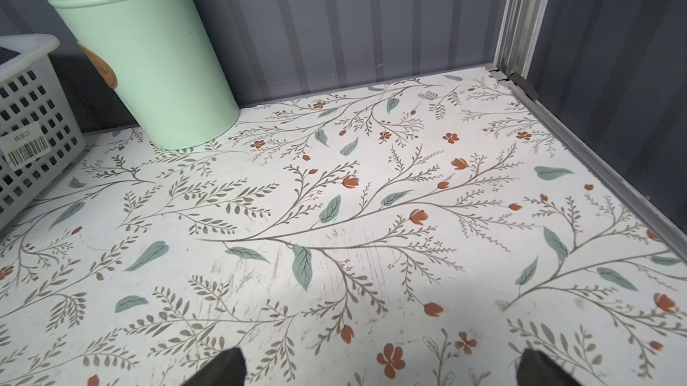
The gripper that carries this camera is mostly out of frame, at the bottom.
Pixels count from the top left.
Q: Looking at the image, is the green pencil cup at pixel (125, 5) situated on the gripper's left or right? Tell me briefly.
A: Left!
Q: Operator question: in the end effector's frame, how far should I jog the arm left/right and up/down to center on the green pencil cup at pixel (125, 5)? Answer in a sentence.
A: You'd move 22.5 cm left and 11.7 cm up.
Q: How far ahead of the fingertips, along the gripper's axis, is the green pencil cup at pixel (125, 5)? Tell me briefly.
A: Still 22.5 cm.
